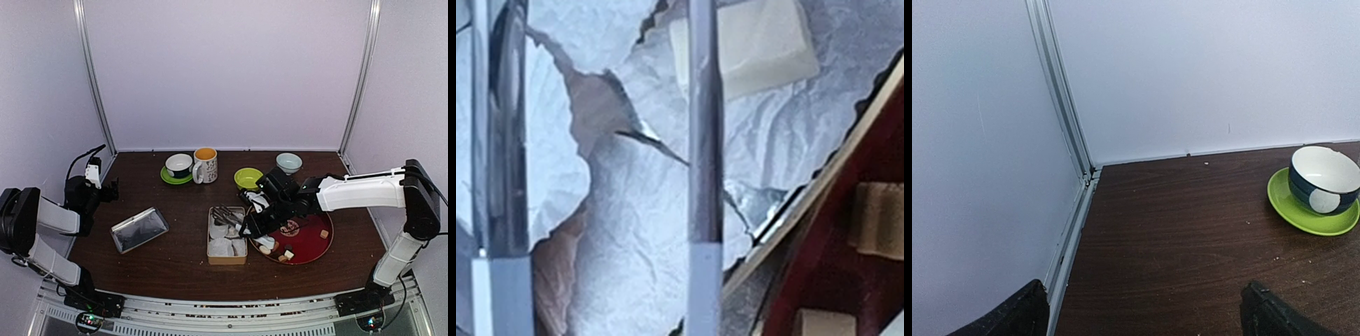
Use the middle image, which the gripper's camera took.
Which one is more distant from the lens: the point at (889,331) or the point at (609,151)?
The point at (609,151)

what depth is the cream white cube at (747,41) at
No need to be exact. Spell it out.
Fourteen centimetres

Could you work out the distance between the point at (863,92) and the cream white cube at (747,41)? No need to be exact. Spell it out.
Three centimetres

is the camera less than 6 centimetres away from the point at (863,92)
No

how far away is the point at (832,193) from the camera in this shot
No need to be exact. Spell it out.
Thirteen centimetres

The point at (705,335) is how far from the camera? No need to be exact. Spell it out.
Eight centimetres

